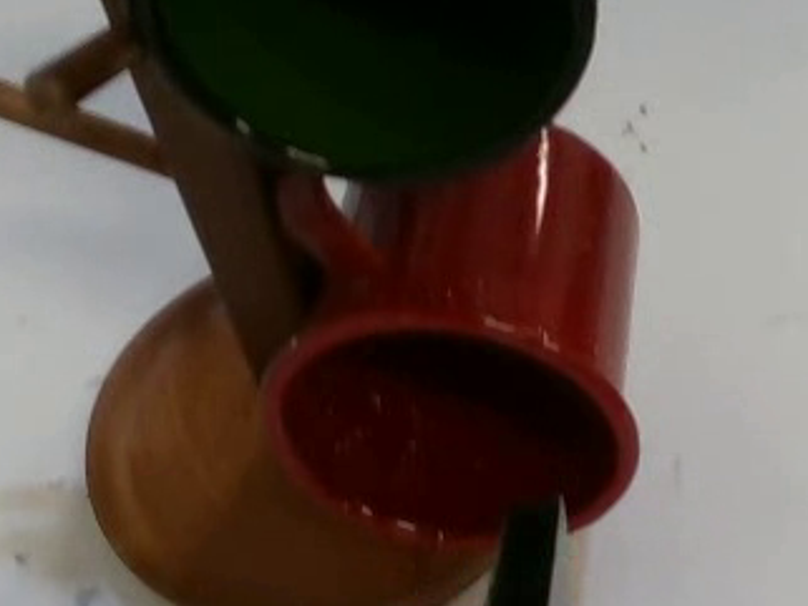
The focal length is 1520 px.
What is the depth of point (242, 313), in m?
0.420
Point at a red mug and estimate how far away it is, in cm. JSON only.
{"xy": [444, 393], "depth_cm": 45.8}
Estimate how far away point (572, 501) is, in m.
0.422
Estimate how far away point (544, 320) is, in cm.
37.4
